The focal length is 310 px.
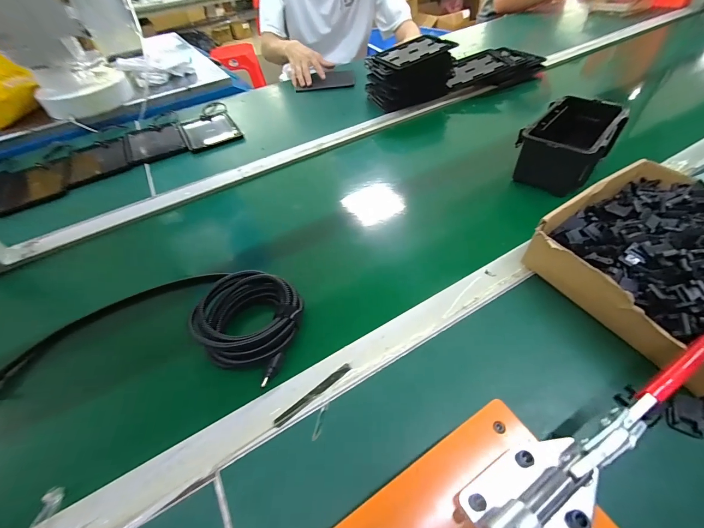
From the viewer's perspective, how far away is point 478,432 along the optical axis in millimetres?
213

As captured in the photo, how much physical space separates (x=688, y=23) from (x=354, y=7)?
1062 mm

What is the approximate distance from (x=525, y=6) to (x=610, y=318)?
4.259 ft

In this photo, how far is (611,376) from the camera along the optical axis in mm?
298

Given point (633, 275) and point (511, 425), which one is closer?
point (511, 425)

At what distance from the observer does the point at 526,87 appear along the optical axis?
0.767 meters

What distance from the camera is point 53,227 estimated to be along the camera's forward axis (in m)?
0.509

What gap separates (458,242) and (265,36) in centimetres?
92.2

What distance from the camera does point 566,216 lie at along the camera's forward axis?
366 millimetres

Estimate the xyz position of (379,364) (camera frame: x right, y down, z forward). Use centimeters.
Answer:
(2.9, 10.7, 32.4)

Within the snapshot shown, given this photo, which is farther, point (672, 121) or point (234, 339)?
point (672, 121)

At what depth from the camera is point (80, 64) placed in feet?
2.479

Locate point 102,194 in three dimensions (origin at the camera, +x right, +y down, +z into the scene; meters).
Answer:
(-0.463, -0.129, 0.568)

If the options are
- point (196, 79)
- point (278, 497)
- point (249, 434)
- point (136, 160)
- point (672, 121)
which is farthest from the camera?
point (672, 121)

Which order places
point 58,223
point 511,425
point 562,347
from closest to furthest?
point 511,425
point 562,347
point 58,223

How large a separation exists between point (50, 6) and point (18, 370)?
0.841 m

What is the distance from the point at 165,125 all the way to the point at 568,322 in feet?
2.817

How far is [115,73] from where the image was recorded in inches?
30.60

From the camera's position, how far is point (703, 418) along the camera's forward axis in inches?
10.68

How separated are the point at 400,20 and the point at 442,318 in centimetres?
104.5

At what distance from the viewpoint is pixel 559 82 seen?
1.276 m

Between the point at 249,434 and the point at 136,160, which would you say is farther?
the point at 136,160

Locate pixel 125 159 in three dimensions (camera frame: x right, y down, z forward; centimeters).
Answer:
(-45.3, -21.0, 61.1)
